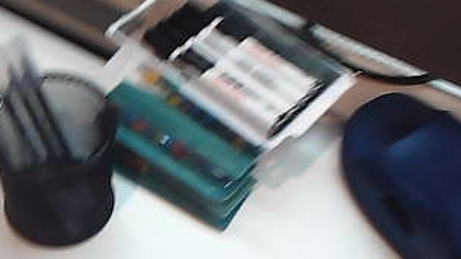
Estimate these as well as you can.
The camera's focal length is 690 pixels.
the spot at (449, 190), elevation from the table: 61 mm
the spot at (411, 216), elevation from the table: 38 mm
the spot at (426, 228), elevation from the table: 43 mm
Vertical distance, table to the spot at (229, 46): 72 mm
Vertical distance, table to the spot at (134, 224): 0 mm
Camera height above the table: 469 mm
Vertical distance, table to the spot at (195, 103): 53 mm
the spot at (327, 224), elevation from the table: 0 mm
